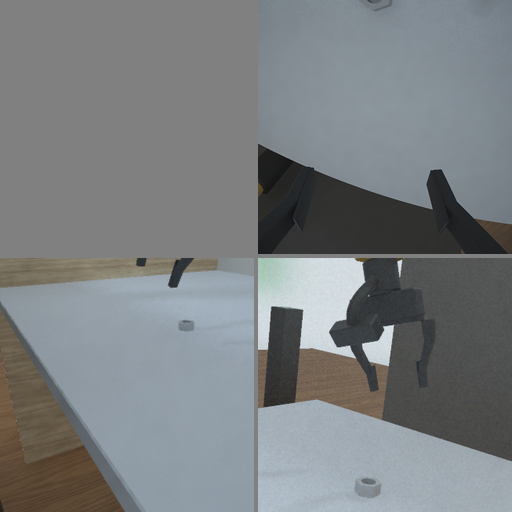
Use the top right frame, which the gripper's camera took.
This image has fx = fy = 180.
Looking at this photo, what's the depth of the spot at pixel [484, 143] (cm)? Approximately 18.1 centimeters
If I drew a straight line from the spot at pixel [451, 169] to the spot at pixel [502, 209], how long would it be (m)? Approximately 0.143 meters
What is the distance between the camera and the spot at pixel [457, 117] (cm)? Approximately 17.4 centimeters
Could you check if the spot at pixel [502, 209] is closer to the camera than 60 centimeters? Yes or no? Yes
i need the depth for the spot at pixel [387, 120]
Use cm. Approximately 19.6 centimeters
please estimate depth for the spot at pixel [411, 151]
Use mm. Approximately 211 millimeters
